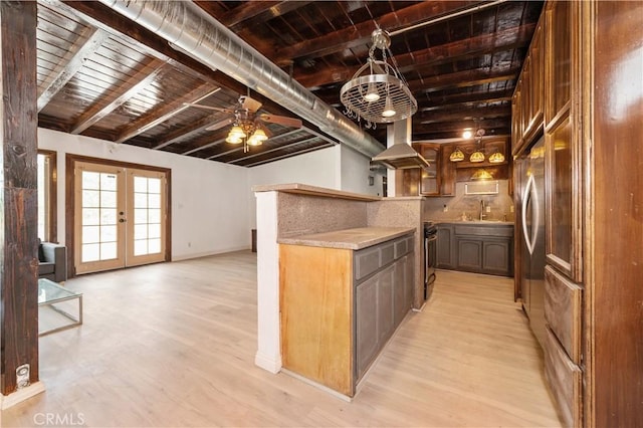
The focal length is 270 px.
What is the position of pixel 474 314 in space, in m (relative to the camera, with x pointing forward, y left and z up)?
(2.99, -1.69, -1.11)

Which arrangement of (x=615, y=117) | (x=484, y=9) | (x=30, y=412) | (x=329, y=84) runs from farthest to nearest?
(x=329, y=84) > (x=484, y=9) > (x=30, y=412) > (x=615, y=117)

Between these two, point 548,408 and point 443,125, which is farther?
point 443,125

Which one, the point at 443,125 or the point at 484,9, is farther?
the point at 443,125

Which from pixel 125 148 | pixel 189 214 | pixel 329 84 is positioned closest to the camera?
pixel 329 84

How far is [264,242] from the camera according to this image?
1.97m

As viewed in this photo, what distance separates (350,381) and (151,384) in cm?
132

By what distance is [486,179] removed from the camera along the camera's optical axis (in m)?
5.37

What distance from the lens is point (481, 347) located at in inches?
90.0

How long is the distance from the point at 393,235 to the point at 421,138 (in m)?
4.66

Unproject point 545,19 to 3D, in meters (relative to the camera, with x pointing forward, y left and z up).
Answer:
(1.84, -1.52, 1.32)

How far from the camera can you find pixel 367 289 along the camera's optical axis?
6.00ft

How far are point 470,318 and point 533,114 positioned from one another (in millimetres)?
2045

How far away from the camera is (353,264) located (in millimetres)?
1635

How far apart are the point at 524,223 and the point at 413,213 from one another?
1.05 meters

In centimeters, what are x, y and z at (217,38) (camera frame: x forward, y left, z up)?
(229, 88, 148)

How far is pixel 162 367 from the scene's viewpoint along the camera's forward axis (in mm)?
1991

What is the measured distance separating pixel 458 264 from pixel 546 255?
11.2 ft

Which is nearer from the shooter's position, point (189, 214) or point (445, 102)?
point (445, 102)

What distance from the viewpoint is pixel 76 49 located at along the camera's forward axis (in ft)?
9.12

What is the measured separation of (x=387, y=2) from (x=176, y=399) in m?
3.33

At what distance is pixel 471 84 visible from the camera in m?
3.50

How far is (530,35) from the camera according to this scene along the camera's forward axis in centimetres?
250
